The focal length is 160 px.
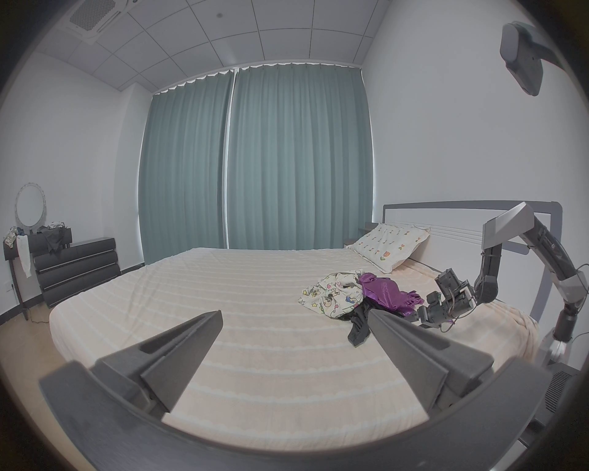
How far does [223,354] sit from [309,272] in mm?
683

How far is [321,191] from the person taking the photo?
180.3cm

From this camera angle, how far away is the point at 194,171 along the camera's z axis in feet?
5.838

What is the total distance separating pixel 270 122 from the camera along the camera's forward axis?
5.533ft

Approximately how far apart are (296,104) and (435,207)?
6.225 ft

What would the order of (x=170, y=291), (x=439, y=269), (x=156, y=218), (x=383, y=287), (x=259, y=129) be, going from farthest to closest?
(x=156, y=218), (x=259, y=129), (x=439, y=269), (x=170, y=291), (x=383, y=287)

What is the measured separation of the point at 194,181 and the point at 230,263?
139.7 cm

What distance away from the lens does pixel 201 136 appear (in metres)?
1.708

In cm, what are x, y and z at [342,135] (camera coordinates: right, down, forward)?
(59.6, -121.5, 170.3)

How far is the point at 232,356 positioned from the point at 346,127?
2.273m

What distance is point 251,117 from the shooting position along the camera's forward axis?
1.675 meters

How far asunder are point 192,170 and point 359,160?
2119 mm

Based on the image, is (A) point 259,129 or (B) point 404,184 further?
(A) point 259,129

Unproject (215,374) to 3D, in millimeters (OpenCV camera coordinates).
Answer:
(-185, 328, 276)

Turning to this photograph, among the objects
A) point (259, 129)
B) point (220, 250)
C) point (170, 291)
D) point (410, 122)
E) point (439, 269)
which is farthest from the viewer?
point (259, 129)

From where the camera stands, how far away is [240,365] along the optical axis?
317 millimetres

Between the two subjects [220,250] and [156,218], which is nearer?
[220,250]

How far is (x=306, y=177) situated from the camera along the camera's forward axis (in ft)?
5.834

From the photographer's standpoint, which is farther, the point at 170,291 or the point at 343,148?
the point at 343,148

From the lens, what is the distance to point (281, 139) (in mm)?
1717

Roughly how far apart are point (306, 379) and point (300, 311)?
284 millimetres

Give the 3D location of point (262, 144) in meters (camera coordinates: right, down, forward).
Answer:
(-0.375, -1.084, 1.729)

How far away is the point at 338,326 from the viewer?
1.545 ft
